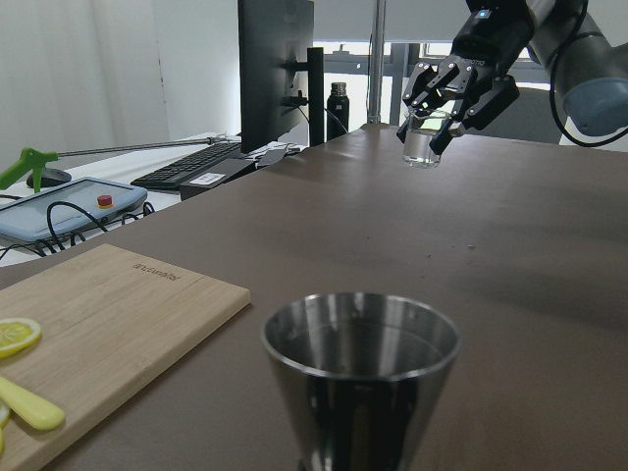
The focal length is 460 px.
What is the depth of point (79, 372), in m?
0.38
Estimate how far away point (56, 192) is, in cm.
106.8
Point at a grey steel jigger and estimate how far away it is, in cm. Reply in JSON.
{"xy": [363, 360], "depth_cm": 14.5}
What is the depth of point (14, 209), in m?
0.96
